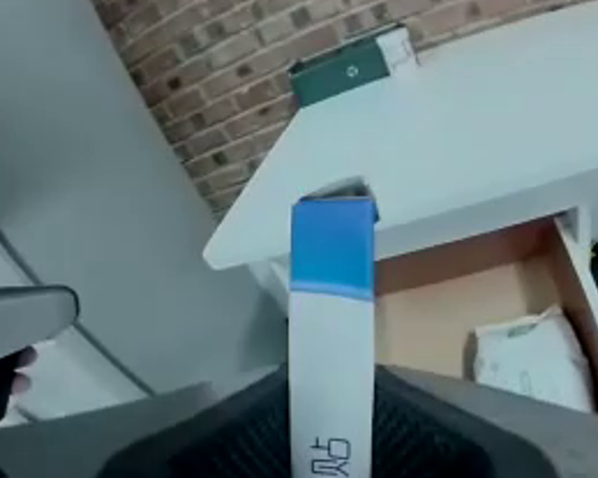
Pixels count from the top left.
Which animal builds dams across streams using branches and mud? The beaver
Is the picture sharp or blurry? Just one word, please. Blurry
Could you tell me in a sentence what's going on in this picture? A gripper is holding a long blue and white box near a white table with an open drawer that has a white packet inside.
Calculate the distance from the box at x=329, y=382 to the white packet at x=532, y=352. Report lengths in cm. Around 35.4 centimetres, point to point.
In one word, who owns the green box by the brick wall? Unknown
How far does the spot at x=416, y=135 lie from the point of view of this shot (cm)? It's about 37.5 centimetres away.
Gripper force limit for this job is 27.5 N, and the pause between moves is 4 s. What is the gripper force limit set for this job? The gripper force limit is 27.5 N.
